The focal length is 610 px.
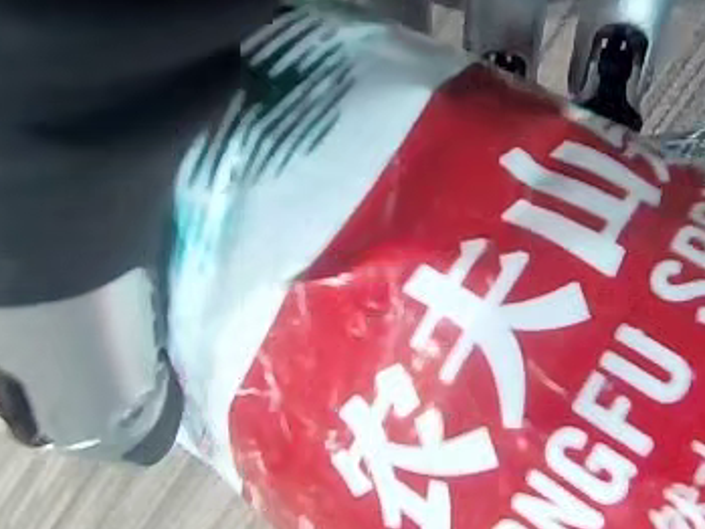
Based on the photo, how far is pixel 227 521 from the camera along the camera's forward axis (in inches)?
29.58

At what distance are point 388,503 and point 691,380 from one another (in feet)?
0.115

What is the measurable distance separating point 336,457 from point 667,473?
0.118ft

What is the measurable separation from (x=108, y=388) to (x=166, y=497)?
34.58 inches

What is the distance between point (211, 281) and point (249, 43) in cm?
3.0

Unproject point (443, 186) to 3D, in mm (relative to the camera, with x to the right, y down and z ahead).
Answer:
(11, -9, 71)

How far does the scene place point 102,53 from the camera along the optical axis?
50mm

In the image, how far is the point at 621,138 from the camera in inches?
2.92

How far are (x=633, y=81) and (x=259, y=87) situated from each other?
7.8 centimetres

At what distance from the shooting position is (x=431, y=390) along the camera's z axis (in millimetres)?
67

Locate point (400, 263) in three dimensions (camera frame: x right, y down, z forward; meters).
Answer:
(0.006, 0.000, 0.070)

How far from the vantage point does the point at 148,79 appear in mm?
54

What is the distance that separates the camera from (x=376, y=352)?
70 mm

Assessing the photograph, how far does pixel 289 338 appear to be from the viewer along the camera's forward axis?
0.075 metres

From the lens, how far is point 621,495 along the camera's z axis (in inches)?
2.35

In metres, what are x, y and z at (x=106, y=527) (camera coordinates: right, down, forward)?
(-0.362, 0.389, 0.975)

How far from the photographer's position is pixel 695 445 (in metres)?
0.059

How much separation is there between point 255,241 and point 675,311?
1.92 inches
